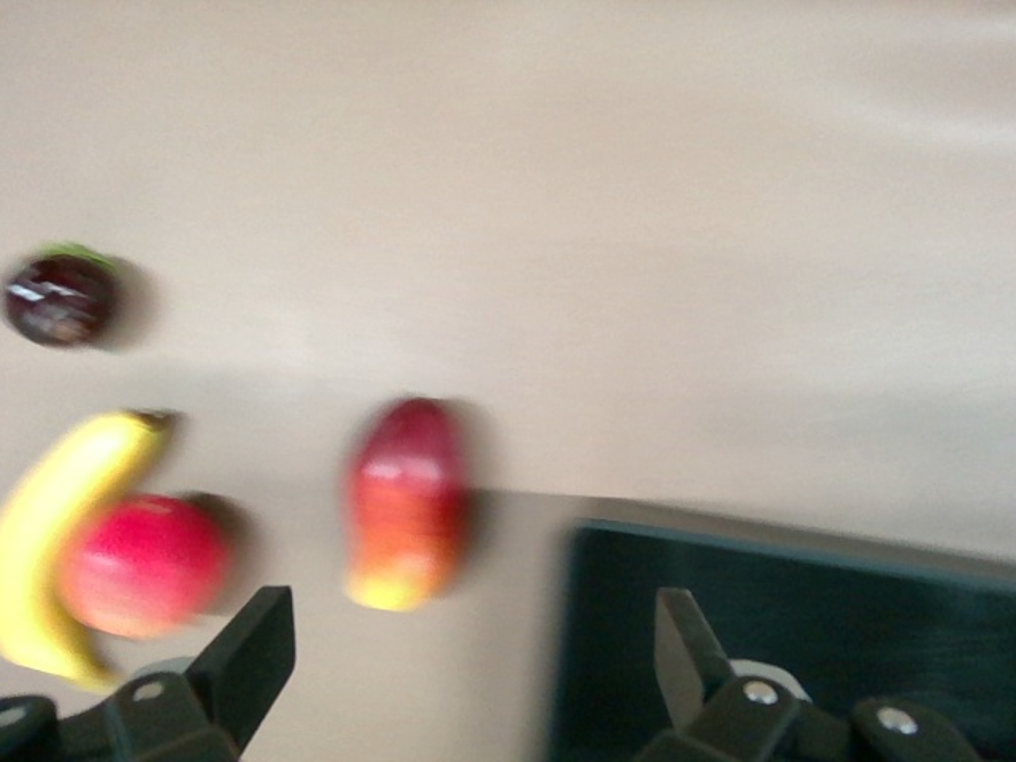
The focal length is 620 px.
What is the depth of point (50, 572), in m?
0.383
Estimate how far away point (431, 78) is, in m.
0.370
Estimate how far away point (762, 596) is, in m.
0.343
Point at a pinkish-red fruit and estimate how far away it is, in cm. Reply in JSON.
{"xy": [143, 564], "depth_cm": 33.5}
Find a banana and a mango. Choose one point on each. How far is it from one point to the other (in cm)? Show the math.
Banana: pixel (64, 524), depth ≈ 37.6 cm
Mango: pixel (405, 502), depth ≈ 31.6 cm
Offset across the image ≈ 22.3 cm
Depth offset = 37.6 − 31.6 = 6.0 cm
Straight-line distance = √(offset across the image² + depth offset²) = √(22.3² + 6.0²) = 23.1 cm
